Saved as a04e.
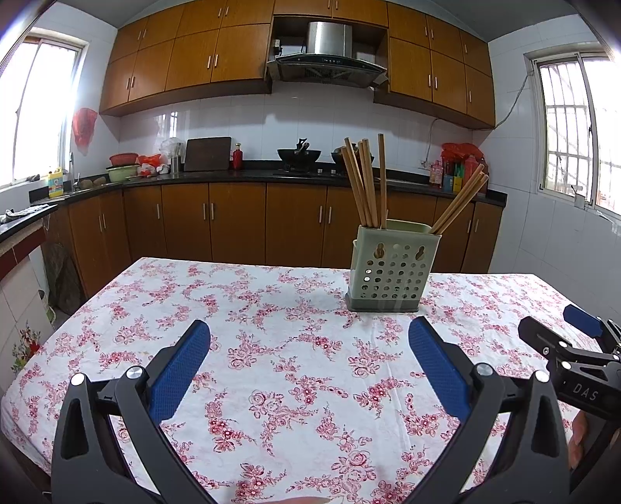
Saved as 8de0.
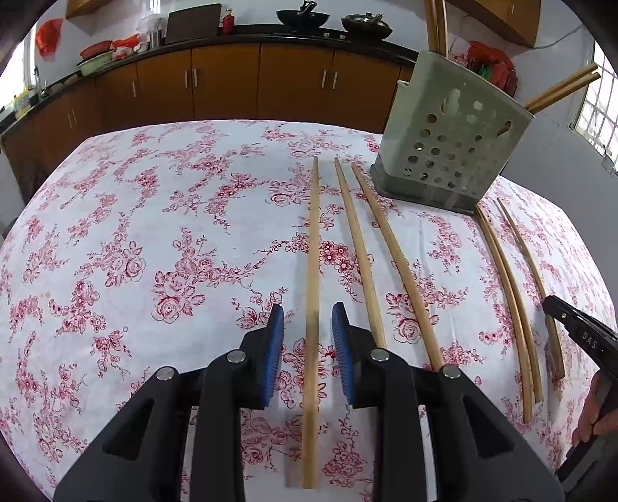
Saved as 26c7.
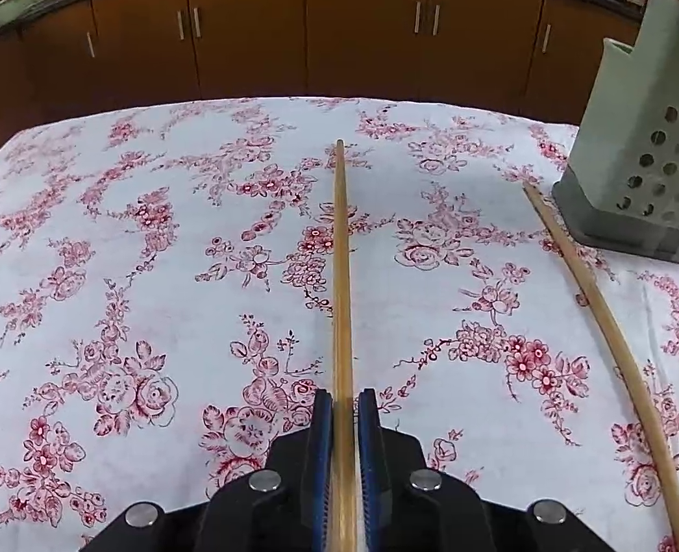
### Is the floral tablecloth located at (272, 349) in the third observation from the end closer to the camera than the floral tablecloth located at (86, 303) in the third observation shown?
No.

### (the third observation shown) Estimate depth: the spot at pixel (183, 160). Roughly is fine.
0.2 metres.

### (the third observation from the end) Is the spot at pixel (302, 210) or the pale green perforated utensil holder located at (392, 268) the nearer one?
The pale green perforated utensil holder located at (392, 268).

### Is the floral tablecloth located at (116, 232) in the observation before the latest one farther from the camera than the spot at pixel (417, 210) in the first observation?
No.

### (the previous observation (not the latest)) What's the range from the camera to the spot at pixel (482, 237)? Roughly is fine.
0.2 metres.

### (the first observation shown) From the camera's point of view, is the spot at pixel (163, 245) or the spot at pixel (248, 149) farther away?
The spot at pixel (248, 149).

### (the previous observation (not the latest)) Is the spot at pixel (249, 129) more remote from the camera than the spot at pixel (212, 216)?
Yes.

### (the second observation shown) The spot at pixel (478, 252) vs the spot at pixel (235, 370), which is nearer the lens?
The spot at pixel (235, 370).

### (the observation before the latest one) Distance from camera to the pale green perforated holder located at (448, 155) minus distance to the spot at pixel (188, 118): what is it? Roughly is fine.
-1.0 metres.

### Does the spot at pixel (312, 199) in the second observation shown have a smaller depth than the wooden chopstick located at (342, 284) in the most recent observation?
No.

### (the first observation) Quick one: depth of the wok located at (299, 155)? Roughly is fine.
1.5 metres.

